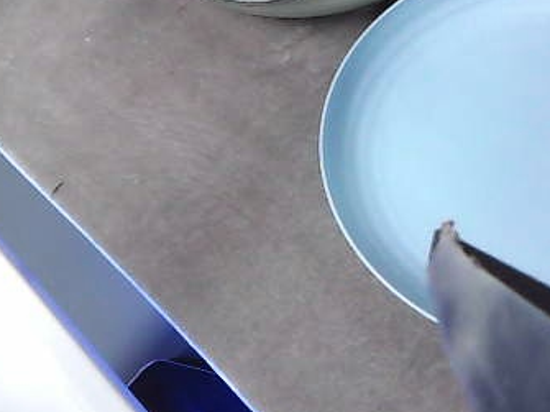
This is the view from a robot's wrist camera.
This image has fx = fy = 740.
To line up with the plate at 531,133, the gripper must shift right.
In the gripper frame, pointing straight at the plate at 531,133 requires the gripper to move down.
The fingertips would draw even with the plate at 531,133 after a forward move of 21.2 centimetres.
